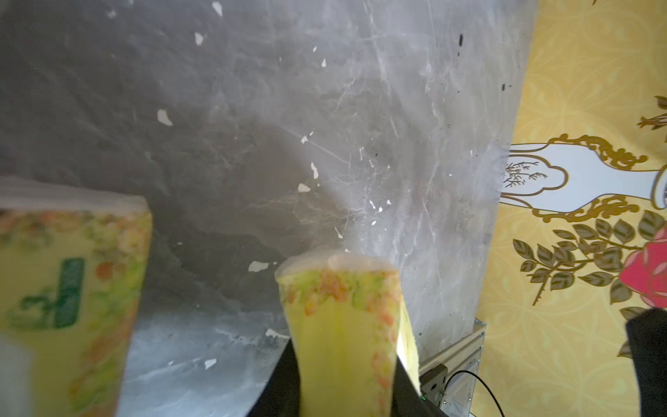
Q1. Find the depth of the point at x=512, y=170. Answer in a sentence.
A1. The point at x=512, y=170 lies at roughly 508 millimeters from the camera.

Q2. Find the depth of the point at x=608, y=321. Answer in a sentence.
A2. The point at x=608, y=321 lies at roughly 385 millimeters from the camera.

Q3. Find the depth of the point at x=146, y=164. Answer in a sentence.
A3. The point at x=146, y=164 lies at roughly 102 millimeters from the camera.

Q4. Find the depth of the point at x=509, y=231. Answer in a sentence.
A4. The point at x=509, y=231 lies at roughly 497 millimeters from the camera.

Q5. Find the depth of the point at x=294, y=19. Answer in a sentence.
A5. The point at x=294, y=19 lies at roughly 138 millimeters from the camera.

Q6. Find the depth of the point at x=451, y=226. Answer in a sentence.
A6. The point at x=451, y=226 lies at roughly 324 millimeters from the camera.

